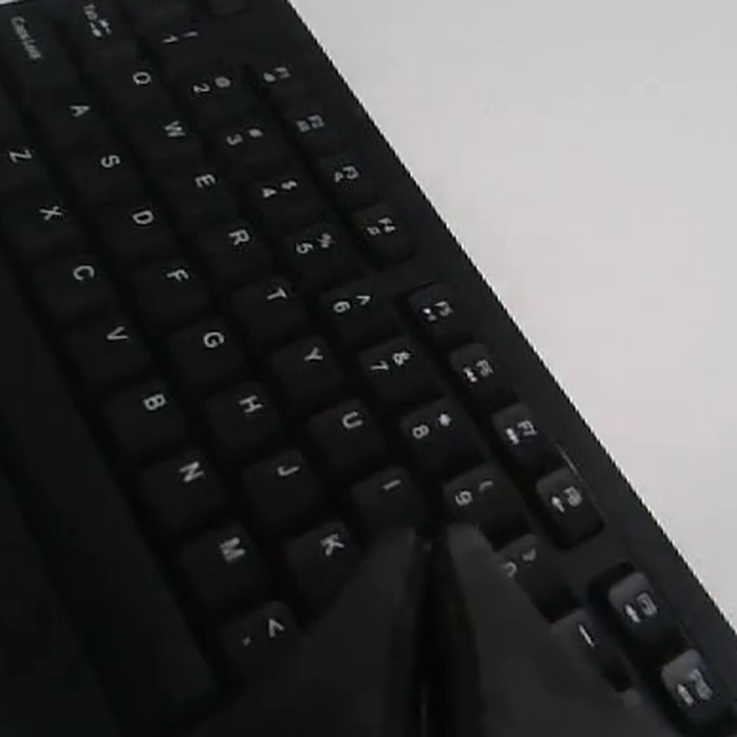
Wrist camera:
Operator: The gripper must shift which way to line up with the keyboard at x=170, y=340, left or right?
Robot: Hmm, left.
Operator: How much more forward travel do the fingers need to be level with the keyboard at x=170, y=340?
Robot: 10.8 centimetres.
